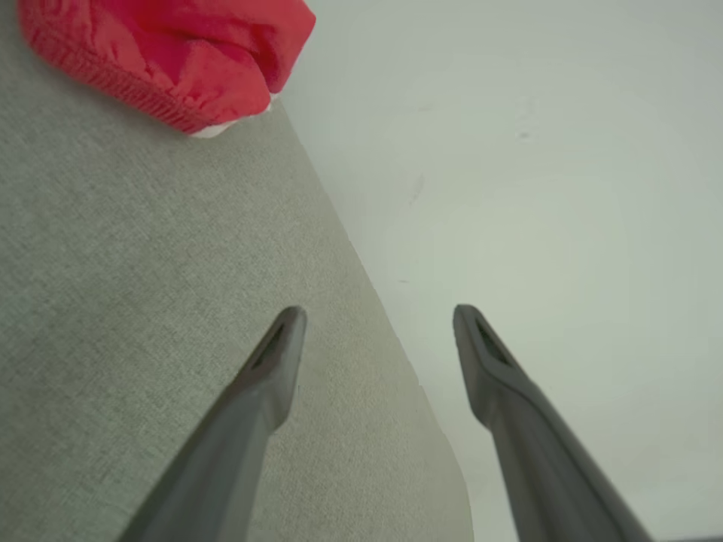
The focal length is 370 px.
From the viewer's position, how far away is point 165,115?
150 millimetres

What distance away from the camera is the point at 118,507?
0.400 ft

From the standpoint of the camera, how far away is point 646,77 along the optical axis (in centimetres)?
39.8

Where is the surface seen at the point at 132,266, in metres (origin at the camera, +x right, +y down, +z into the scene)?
(-0.090, -0.002, 0.145)

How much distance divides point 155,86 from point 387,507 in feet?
0.939

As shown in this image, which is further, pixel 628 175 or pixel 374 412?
pixel 628 175

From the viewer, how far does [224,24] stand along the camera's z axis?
0.516 ft

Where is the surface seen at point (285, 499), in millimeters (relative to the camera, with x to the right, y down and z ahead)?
(-37, 111, 182)

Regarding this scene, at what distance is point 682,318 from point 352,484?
547mm

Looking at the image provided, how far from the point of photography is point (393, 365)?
35.8 centimetres

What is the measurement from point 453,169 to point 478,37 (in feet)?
0.520

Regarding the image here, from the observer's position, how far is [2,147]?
11.5cm

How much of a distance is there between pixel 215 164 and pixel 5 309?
118mm

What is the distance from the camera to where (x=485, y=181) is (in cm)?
49.0

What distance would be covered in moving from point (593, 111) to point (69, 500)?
0.548 meters

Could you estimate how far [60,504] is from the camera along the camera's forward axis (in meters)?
0.109

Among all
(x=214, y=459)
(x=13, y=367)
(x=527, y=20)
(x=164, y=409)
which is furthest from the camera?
(x=527, y=20)

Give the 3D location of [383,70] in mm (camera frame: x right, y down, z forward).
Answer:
(28, -258, 466)

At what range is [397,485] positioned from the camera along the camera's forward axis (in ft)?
0.949

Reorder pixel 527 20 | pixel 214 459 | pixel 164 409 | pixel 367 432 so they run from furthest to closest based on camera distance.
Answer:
pixel 527 20
pixel 367 432
pixel 164 409
pixel 214 459

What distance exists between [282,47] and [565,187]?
41.9 cm

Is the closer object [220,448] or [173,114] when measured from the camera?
[220,448]

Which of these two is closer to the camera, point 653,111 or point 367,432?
point 367,432
